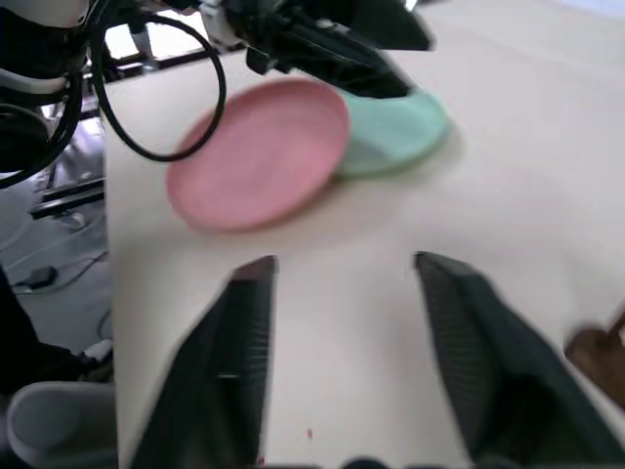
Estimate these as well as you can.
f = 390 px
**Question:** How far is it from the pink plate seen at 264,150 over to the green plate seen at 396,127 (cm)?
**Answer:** 13.6 centimetres

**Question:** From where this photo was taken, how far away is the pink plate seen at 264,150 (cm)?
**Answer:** 38.4 centimetres

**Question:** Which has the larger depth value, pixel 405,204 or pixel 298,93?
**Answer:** pixel 298,93

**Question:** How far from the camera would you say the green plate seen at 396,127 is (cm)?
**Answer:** 38.9 centimetres

